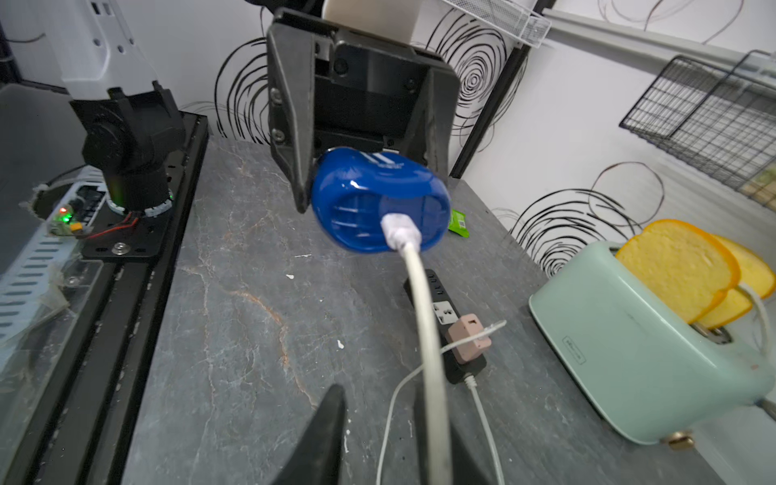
the black power strip at [445, 310] separation from fingertips (metres) = 0.319
